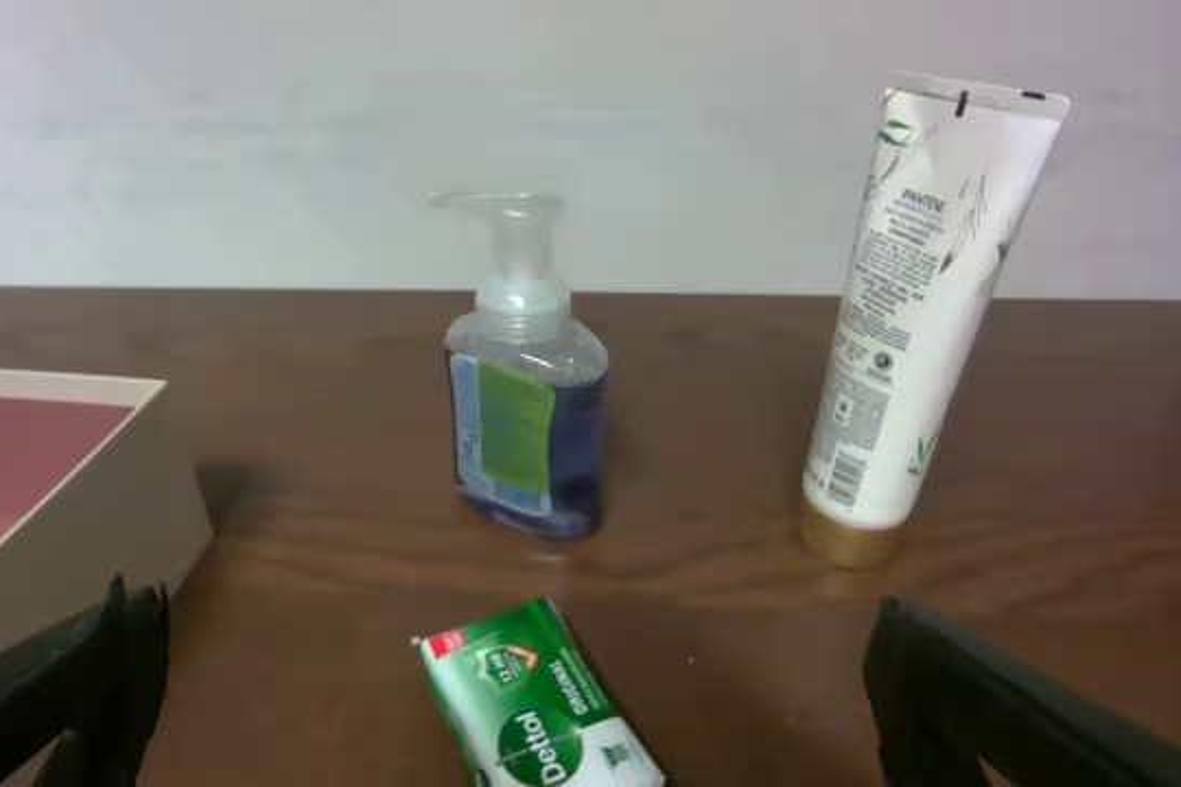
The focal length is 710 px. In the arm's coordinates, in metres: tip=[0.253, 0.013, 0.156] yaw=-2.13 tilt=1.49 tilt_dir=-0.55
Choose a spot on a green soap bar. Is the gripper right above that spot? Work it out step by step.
Green soap bar: pixel (539, 705)
Where the gripper would land: below the picture
Offset right in the picture ~ 0.001 m
Offset up in the picture ~ 0.091 m
Picture right, in the arm's axes = (cos(yaw), sin(yaw)) = (cos(-2.13), sin(-2.13)) = (-0.531, -0.848)
Picture up, in the arm's axes = (-sin(yaw), cos(yaw)) = (0.848, -0.531)
Move = offset right * picture right + offset up * picture up = 0.001 * (-0.531, -0.848) + 0.091 * (0.848, -0.531) = (0.077, -0.049) m
Goal = tip + move = (0.253, 0.013) + (0.077, -0.049) = (0.330, -0.036) m
Distance to move = sqrt(0.077**2 + (-0.049)**2) = 0.091 m
Lined up (within 0.02 m)? 0.091 >= 0.02, so no
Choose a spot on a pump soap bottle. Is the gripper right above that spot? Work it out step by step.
Pump soap bottle: pixel (521, 394)
Where the gripper would land: below the picture
Offset right in the picture ~ -0.002 m
Offset up in the picture ~ 0.204 m
Picture right, in the arm's axes = (cos(yaw), sin(yaw)) = (cos(-2.13), sin(-2.13)) = (-0.531, -0.848)
Picture up, in the arm's axes = (-sin(yaw), cos(yaw)) = (0.848, -0.531)
Move = offset right * picture right + offset up * picture up = -0.002 * (-0.531, -0.848) + 0.204 * (0.848, -0.531) = (0.174, -0.107) m
Goal = tip + move = (0.253, 0.013) + (0.174, -0.107) = (0.427, -0.094) m
Distance to move = sqrt(0.174**2 + (-0.107)**2) = 0.204 m
Lined up (within 0.02 m)? 0.204 >= 0.02, so no
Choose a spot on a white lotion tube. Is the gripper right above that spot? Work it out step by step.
White lotion tube: pixel (908, 307)
Where the gripper would land: below the picture
Offset right in the picture ~ 0.147 m
Offset up in the picture ~ 0.185 m
Picture right, in the arm's axes = (cos(yaw), sin(yaw)) = (cos(-2.13), sin(-2.13)) = (-0.531, -0.848)
Picture up, in the arm's axes = (-sin(yaw), cos(yaw)) = (0.848, -0.531)
Move = offset right * picture right + offset up * picture up = 0.147 * (-0.531, -0.848) + 0.185 * (0.848, -0.531) = (0.079, -0.223) m
Goal = tip + move = (0.253, 0.013) + (0.079, -0.223) = (0.332, -0.210) m
Distance to move = sqrt(0.079**2 + (-0.223)**2) = 0.237 m
Lined up (within 0.02 m)? 0.237 >= 0.02, so no
